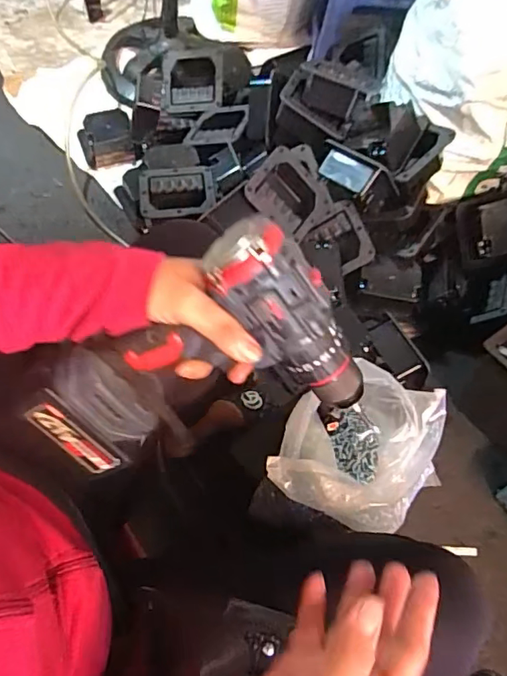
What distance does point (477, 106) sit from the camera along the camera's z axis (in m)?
1.083

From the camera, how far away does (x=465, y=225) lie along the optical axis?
115.7 cm

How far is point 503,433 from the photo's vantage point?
99.9 cm

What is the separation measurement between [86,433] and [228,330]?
14.7 centimetres

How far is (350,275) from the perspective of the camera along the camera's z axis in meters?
1.081

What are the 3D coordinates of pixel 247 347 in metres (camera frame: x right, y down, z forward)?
(-0.008, 0.013, 0.350)

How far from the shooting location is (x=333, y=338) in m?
0.368

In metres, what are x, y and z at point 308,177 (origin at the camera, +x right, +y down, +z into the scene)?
(0.091, -0.286, 1.051)

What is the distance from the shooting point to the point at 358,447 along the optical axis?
0.646 metres

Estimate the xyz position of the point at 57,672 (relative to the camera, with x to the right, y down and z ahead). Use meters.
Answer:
(-0.127, 0.218, 0.284)

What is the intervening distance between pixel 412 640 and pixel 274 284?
22.3 centimetres

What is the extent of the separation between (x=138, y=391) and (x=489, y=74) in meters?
0.935

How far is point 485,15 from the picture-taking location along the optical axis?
1037mm

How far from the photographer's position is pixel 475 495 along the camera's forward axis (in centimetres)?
100.9

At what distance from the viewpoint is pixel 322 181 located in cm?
106.7

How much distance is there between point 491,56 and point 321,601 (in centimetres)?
101.4

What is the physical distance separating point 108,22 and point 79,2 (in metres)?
0.120
